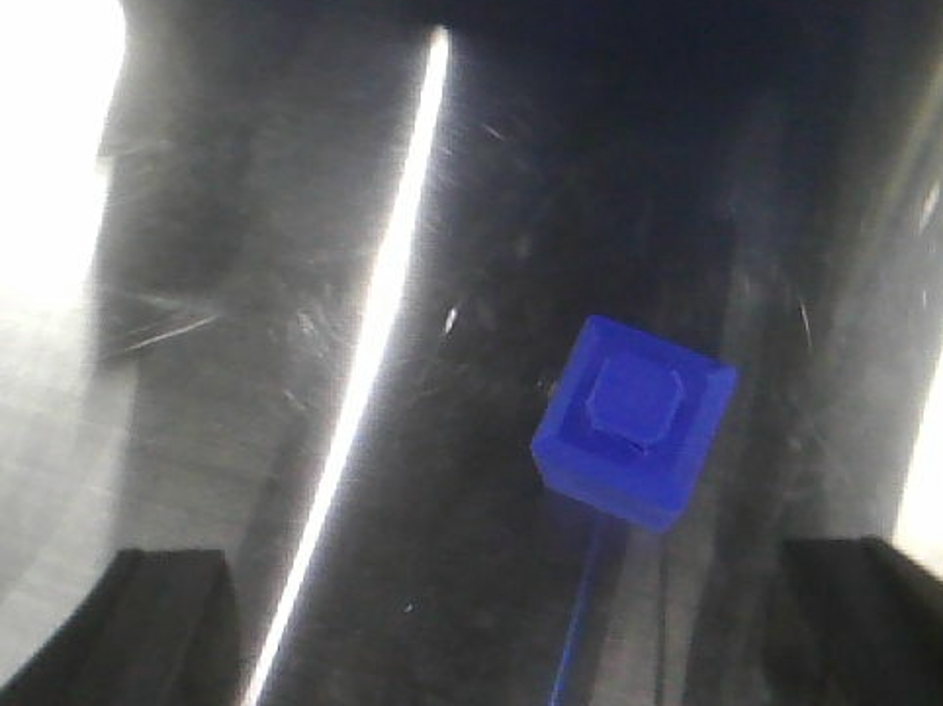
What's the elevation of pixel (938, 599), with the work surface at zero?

21.9 centimeters

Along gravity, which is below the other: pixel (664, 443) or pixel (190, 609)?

Pixel (664, 443)

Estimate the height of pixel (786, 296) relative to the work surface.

0.0 centimeters

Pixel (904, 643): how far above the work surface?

22.0 centimeters

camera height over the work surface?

31.9 centimeters

